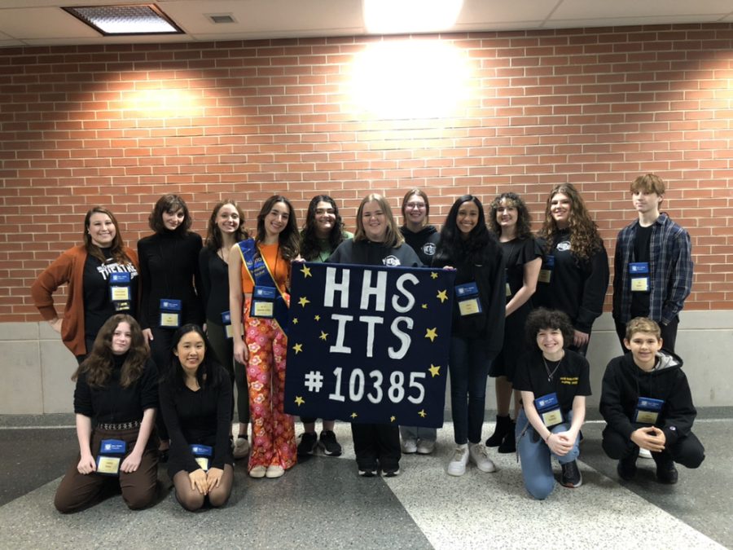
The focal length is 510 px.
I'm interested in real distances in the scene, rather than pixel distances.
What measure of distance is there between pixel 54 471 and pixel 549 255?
141 inches

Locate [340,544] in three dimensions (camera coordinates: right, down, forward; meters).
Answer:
(-0.12, 1.26, 2.37)

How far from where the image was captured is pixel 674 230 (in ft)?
11.2

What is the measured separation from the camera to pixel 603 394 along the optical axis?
3.04 m

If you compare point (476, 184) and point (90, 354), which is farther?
point (476, 184)

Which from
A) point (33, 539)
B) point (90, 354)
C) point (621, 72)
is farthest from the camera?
point (621, 72)

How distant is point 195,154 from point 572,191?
2915mm

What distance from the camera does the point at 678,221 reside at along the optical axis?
163 inches

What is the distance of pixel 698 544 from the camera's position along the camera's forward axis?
2.34m

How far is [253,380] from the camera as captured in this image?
301 cm

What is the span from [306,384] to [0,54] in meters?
3.85

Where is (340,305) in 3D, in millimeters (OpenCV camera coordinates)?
(-143, 173, 2836)

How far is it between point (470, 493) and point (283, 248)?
178 centimetres

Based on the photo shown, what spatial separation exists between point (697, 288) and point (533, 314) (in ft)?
6.77

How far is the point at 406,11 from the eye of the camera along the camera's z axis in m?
3.73

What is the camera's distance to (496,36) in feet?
13.3

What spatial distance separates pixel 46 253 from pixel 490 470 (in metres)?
3.87

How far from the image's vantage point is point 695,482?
2.99 metres

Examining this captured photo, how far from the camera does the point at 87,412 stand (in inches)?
114

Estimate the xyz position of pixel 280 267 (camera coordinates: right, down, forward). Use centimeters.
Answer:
(-51, -4, 304)

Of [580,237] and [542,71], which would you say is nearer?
[580,237]

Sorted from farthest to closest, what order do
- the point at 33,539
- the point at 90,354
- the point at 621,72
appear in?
the point at 621,72, the point at 90,354, the point at 33,539
